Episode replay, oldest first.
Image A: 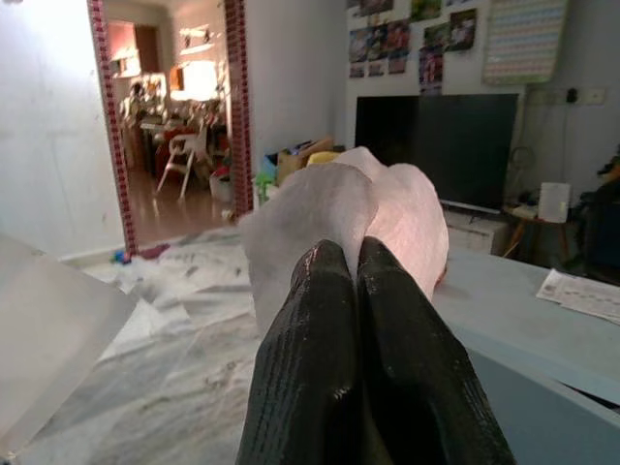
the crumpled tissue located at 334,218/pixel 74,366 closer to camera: the crumpled tissue located at 334,218
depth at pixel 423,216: 5.3 inches
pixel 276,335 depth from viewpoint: 2.5 inches
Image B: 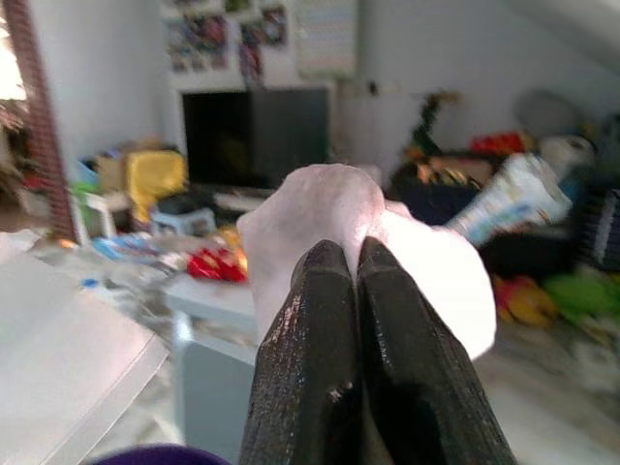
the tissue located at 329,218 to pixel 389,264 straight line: 1.2 inches
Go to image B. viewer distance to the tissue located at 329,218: 4.2 inches
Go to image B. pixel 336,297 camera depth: 2.6 inches
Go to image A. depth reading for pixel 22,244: 8.3 inches
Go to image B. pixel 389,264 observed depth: 3.1 inches
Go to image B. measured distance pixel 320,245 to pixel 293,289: 0.7 inches
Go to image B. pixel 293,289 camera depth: 2.9 inches
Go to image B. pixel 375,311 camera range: 2.6 inches
